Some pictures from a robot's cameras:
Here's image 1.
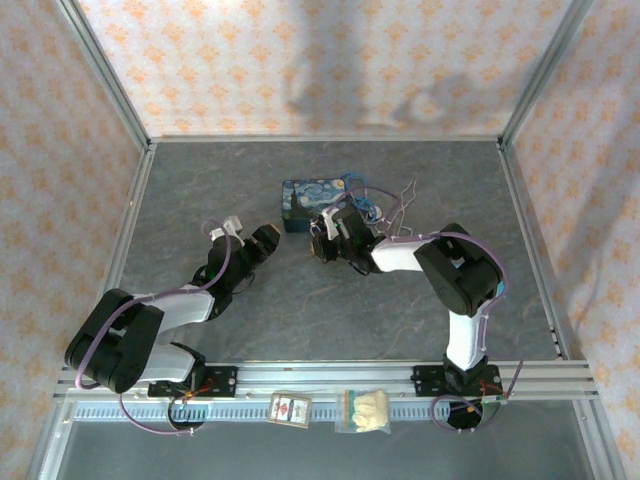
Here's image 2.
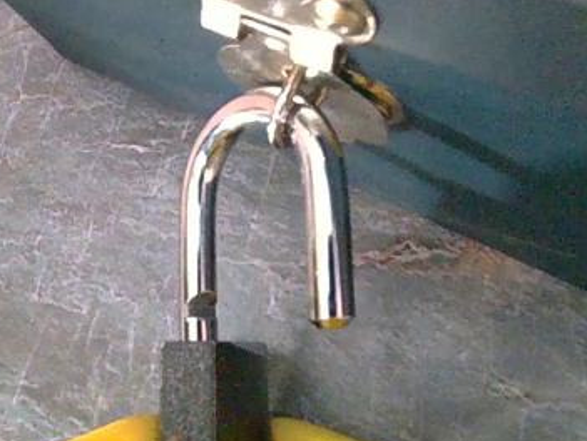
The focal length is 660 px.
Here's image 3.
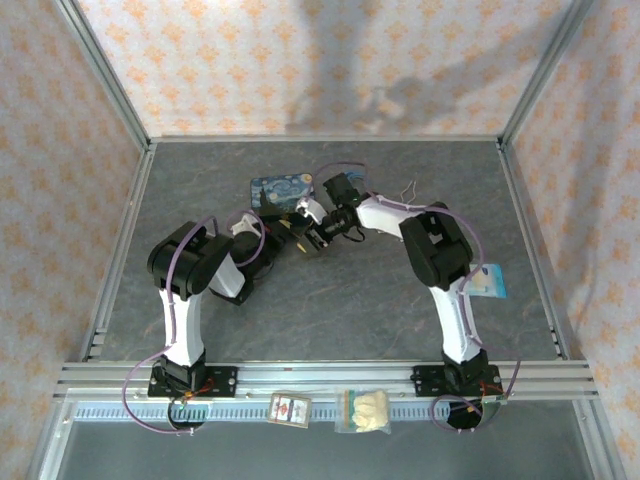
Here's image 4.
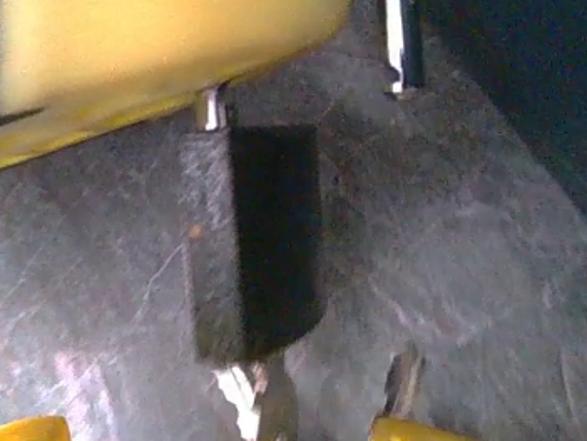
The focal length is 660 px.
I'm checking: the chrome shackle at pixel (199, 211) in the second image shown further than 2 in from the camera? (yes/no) Yes.
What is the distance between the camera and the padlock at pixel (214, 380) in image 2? 3.2 in.
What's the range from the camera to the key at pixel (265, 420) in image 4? 3.7 in.
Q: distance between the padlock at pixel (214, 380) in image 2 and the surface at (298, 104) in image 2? 1.4 in.
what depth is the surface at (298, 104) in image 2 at 2.8 in.
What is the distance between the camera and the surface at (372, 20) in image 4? 4.8 in.
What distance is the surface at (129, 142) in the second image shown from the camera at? 5.1 in.
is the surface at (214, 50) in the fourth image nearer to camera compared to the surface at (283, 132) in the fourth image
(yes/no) Yes.
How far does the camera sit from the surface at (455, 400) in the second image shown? 4.1 in.
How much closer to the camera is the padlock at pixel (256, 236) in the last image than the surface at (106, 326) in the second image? 1.6 in.
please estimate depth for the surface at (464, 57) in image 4 4.3 in.
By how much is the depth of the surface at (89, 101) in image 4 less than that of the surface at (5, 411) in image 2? 2.4 in.
